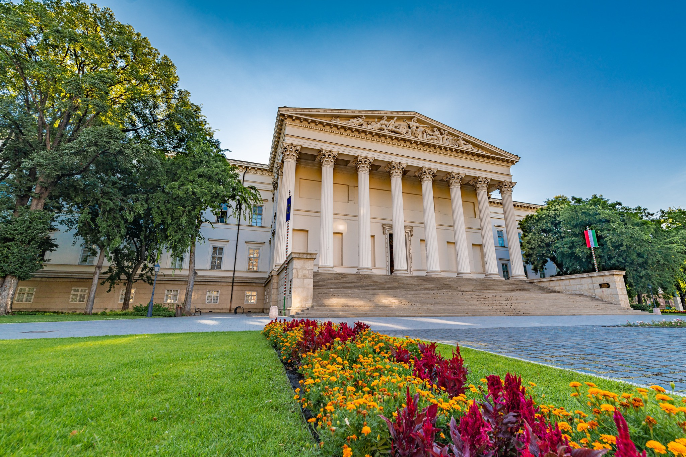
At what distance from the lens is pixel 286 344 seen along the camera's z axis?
19.2 ft

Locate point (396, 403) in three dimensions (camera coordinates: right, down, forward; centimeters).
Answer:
(42, 136, 234)

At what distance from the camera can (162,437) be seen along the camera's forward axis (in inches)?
92.8

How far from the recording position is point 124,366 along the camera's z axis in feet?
14.9

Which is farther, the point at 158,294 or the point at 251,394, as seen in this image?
the point at 158,294

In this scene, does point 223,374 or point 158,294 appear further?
point 158,294

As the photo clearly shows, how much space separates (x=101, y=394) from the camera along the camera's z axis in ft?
10.6

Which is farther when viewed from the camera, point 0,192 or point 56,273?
point 56,273

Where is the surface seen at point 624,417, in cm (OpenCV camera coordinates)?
(174, 117, 187)

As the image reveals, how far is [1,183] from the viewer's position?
19672 millimetres

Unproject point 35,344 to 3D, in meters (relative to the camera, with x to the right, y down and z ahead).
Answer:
(-6.60, 2.49, 6.47)

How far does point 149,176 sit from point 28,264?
8.24 meters

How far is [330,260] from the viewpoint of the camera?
71.7 feet

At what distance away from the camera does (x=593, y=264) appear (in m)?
27.4

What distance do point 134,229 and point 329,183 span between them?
50.5ft

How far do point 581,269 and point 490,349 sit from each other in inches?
1180

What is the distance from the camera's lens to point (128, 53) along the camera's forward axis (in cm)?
2033

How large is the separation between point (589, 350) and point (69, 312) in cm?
3245

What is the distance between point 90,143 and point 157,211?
5.07 meters

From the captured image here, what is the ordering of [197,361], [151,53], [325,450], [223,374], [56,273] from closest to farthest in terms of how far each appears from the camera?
[325,450], [223,374], [197,361], [151,53], [56,273]

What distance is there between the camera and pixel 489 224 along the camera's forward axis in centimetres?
2786

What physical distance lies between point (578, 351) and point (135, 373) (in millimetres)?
7653

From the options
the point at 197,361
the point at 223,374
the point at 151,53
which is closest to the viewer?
the point at 223,374
